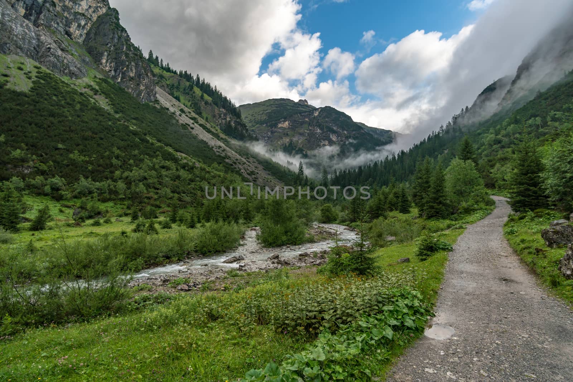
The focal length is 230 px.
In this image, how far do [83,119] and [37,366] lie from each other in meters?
93.7

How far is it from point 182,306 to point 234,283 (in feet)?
26.8

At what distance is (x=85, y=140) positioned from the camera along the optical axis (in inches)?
2557

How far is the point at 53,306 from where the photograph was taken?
33.6ft

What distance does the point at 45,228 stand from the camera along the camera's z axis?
30.1m

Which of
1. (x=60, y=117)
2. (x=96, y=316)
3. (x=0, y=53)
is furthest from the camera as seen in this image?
(x=0, y=53)

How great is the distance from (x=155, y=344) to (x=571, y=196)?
108 feet

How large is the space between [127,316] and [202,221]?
3647 centimetres

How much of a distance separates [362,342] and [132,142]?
9185 cm

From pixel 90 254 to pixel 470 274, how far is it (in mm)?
24482

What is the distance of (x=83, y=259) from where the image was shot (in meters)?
16.2

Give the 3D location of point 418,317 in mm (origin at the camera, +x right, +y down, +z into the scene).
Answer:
(3819, 3679, 6629)

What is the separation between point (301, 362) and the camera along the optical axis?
13.9 ft

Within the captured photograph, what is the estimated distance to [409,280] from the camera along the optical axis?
9.15m

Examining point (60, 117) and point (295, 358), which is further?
point (60, 117)

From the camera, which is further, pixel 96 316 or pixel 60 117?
pixel 60 117

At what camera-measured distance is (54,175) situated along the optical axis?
4969 centimetres

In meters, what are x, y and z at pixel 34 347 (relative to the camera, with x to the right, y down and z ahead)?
(-7.99, 4.97, 7.24)

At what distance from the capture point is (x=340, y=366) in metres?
4.33

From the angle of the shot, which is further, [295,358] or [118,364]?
[118,364]

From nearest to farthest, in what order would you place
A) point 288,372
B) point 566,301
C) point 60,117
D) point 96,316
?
point 288,372, point 566,301, point 96,316, point 60,117

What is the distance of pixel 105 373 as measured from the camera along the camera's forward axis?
5527 mm

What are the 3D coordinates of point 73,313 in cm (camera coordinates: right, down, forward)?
(-980, 565, 1053)
